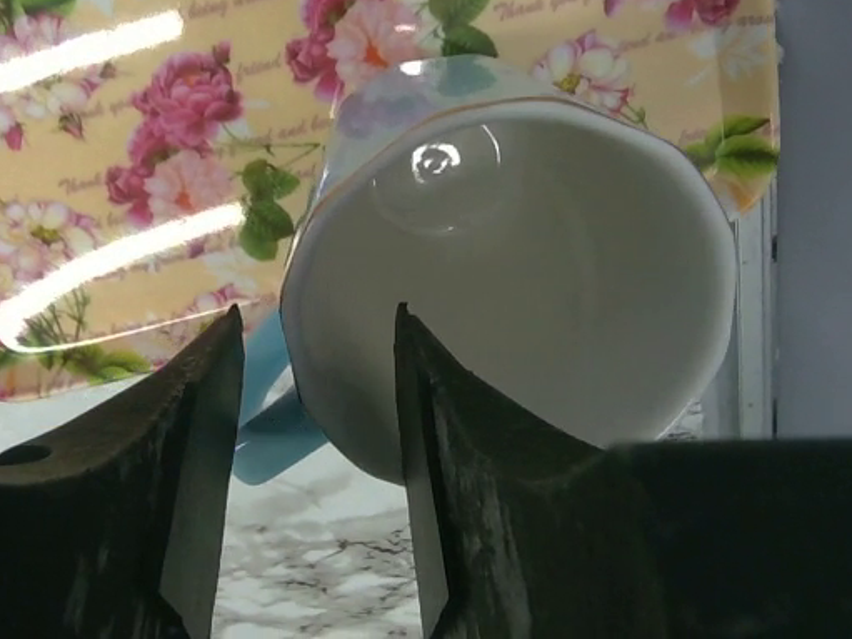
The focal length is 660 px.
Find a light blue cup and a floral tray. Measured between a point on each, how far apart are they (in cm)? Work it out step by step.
Light blue cup: pixel (471, 179), depth ≈ 21.2 cm
Floral tray: pixel (85, 50), depth ≈ 21.0 cm
Offset across the image ≈ 13.1 cm
Depth offset = 21.2 - 21.0 = 0.2 cm
Distance = √(offset across the image² + depth offset²) = √(13.1² + 0.2²) = 13.1 cm
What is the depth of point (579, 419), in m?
0.151
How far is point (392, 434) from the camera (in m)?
0.145
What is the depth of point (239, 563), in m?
0.296
